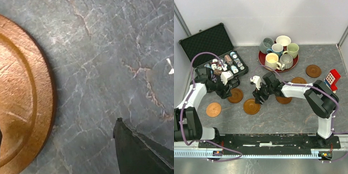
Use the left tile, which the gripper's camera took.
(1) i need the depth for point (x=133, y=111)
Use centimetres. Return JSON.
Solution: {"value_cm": 15.8}
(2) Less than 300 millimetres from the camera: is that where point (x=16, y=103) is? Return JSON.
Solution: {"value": true}
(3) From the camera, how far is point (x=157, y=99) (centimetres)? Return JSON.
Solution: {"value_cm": 15.7}
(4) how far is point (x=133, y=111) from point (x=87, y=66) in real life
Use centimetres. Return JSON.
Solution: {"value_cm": 3.7}
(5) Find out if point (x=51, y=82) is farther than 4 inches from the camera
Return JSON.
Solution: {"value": true}
